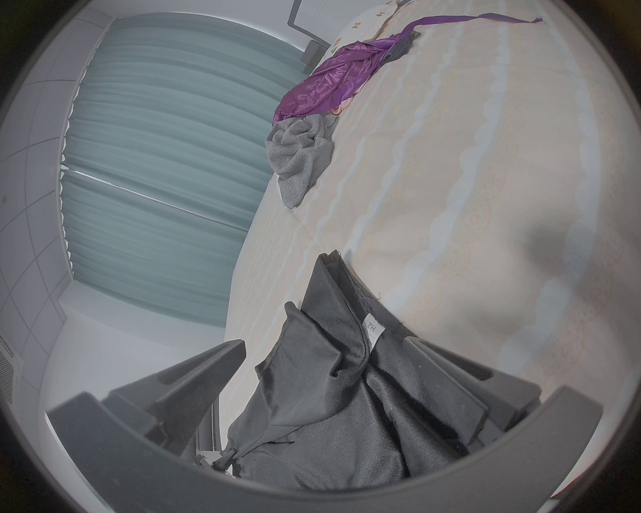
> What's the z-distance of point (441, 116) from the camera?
Approximately 10.8 cm.
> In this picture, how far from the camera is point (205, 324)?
Its depth is about 214.9 cm.
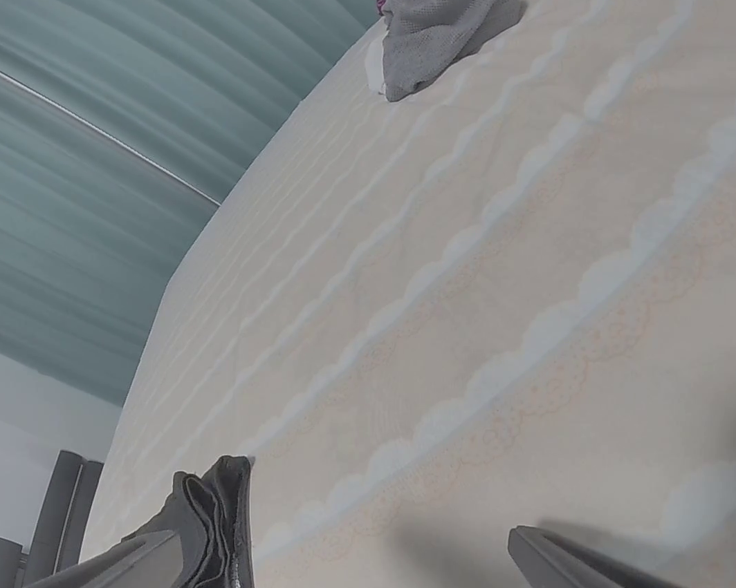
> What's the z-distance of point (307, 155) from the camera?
Approximately 57.6 cm.
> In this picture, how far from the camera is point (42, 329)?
Its depth is about 164.1 cm.
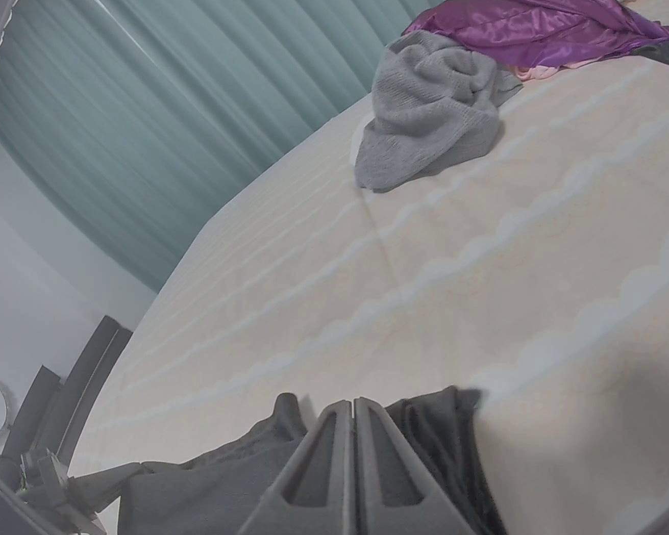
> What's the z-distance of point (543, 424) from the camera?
Approximately 7.3 cm.
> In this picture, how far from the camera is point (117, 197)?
Its depth is about 163.4 cm.
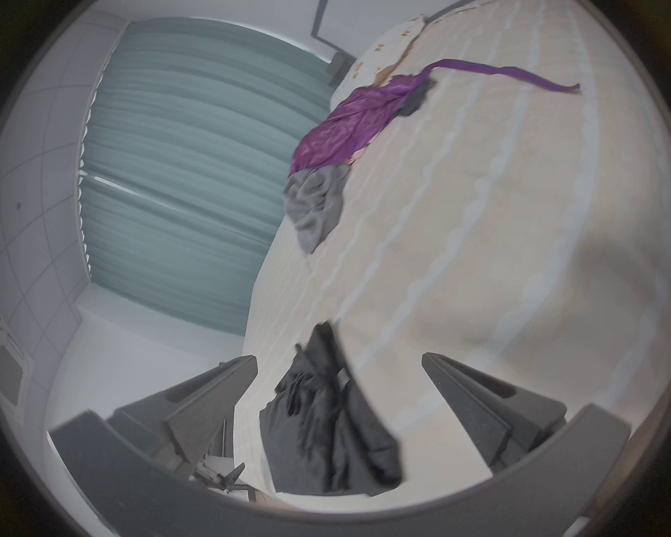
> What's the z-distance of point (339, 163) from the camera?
Approximately 40.2 cm.
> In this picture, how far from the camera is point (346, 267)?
Its depth is about 27.5 cm.
